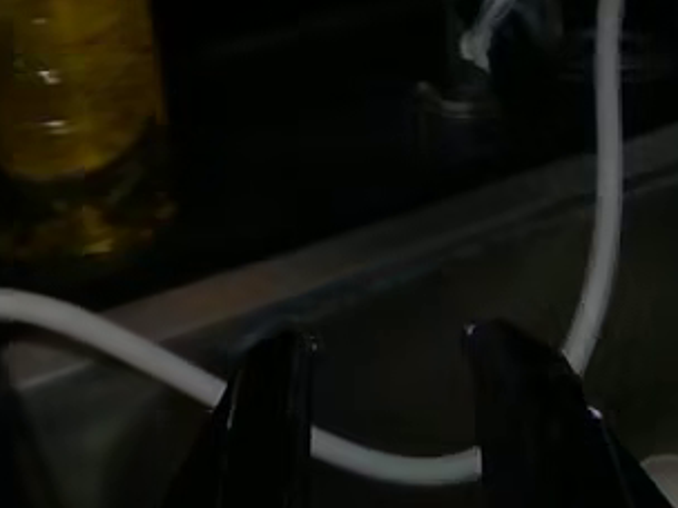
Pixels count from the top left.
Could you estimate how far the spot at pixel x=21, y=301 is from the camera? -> about 12.0 inches
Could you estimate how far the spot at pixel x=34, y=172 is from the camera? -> about 13.3 inches
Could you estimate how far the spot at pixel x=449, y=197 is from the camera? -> about 15.5 inches
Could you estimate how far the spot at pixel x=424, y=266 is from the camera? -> about 15.1 inches
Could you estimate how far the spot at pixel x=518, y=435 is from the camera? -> about 3.5 inches
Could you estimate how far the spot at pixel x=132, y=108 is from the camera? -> about 13.5 inches
